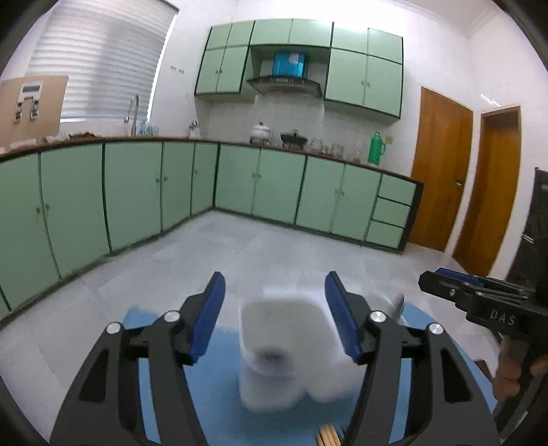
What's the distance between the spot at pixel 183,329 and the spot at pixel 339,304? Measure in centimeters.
approximately 7.1 centimeters
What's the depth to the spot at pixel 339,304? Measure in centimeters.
approximately 9.3 centimeters
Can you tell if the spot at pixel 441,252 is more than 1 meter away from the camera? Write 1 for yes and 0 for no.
1
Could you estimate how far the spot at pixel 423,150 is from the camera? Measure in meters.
approximately 2.027 meters
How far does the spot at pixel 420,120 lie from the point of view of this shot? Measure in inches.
approximately 75.7 inches
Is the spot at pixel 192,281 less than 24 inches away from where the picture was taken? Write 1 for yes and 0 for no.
0
